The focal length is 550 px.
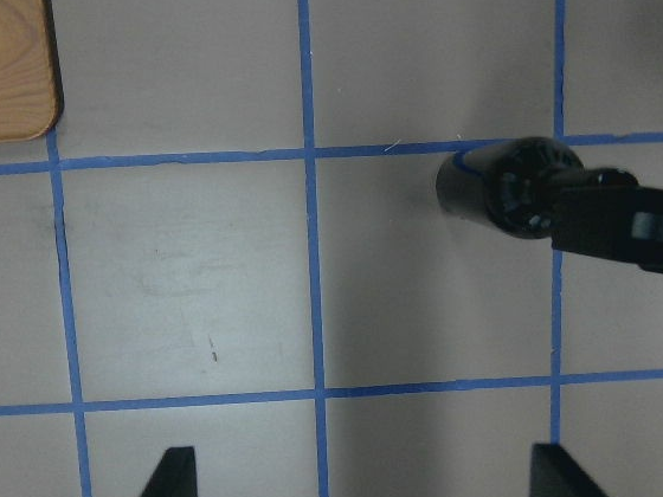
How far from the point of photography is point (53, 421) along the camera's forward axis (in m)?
0.538

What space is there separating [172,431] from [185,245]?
7.45 inches

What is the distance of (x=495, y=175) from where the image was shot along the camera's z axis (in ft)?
1.249

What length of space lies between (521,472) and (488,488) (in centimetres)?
3.8

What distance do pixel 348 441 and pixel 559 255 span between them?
28.3cm

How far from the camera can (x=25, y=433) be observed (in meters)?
0.538

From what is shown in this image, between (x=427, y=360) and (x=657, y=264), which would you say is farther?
(x=427, y=360)

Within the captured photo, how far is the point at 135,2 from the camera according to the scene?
1.644 feet

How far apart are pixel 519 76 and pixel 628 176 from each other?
0.237 metres

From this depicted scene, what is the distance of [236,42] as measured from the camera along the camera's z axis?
0.510 m

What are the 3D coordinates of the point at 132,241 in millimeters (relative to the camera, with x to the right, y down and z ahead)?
(-192, -6, 524)

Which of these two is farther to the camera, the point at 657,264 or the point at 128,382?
the point at 128,382

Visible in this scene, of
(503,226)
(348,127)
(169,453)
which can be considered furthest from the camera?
(348,127)

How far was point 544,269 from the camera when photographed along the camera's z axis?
549 mm

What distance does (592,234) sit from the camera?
0.296 meters

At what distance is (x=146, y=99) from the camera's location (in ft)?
1.675

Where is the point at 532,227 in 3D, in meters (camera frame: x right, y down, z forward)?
(0.136, -0.014, 0.375)

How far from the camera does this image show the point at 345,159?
0.527 meters

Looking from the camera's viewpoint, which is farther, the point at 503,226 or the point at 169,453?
the point at 503,226

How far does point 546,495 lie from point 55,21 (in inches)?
21.51

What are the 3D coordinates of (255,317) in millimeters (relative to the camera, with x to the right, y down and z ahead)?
(-75, 68, 538)

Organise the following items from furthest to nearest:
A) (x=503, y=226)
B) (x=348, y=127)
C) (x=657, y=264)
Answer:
1. (x=348, y=127)
2. (x=503, y=226)
3. (x=657, y=264)

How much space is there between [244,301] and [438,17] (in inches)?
12.87
